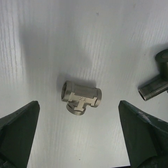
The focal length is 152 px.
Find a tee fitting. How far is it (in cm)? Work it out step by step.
Pixel: (81, 98)
Opposite edges: (76, 114), (83, 86)
Apparent size = √((83 - 76)² + (114 - 86)²) = 29 px
Real size ≈ 3.7 cm
Distance = focal length × real size / apparent size = 152 × 3.7 / 29 = 19.4 cm
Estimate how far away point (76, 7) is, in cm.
15.9
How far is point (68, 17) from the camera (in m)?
0.162
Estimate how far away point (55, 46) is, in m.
0.172
